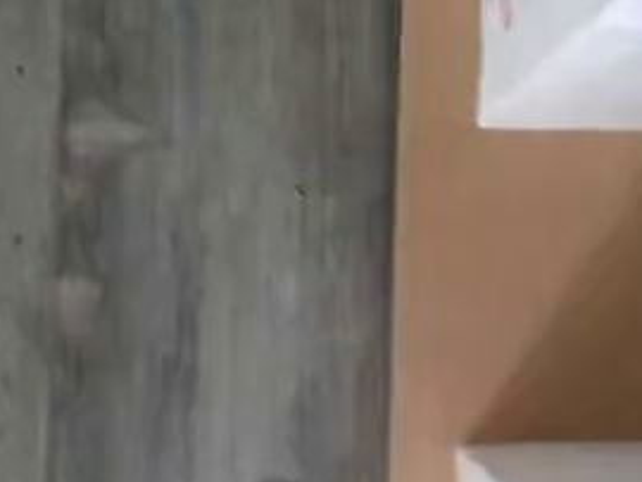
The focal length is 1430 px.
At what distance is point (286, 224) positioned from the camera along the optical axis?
0.418 metres

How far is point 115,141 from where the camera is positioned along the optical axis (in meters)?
0.418

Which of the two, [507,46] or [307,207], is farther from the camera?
[307,207]

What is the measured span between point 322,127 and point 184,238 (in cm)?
5.1

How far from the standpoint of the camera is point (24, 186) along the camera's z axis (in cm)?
41.6

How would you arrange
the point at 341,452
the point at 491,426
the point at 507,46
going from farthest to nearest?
the point at 341,452, the point at 491,426, the point at 507,46

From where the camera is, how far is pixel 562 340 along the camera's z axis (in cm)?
34.7

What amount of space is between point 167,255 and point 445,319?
0.335ft

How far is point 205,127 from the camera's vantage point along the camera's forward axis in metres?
0.419

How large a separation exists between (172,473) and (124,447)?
0.050 feet

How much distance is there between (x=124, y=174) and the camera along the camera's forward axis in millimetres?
418

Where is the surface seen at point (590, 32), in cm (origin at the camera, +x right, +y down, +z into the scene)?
(4.2, -3.2, 21.8)

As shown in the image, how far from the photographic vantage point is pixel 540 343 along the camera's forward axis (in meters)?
0.347

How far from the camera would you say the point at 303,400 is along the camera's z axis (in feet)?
1.365

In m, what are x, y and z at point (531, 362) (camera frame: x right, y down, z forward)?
(0.051, 0.030, 0.347)

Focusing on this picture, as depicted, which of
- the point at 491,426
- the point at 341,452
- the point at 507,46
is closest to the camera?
the point at 507,46

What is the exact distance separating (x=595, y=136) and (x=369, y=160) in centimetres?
8.9

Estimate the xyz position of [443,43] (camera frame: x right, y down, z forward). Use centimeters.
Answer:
(3.0, -4.9, 35.1)

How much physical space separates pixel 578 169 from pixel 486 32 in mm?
44

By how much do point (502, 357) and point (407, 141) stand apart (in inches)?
2.27

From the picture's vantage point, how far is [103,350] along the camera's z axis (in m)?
0.415

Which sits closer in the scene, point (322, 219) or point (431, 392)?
point (431, 392)

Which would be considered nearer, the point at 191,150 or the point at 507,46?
the point at 507,46
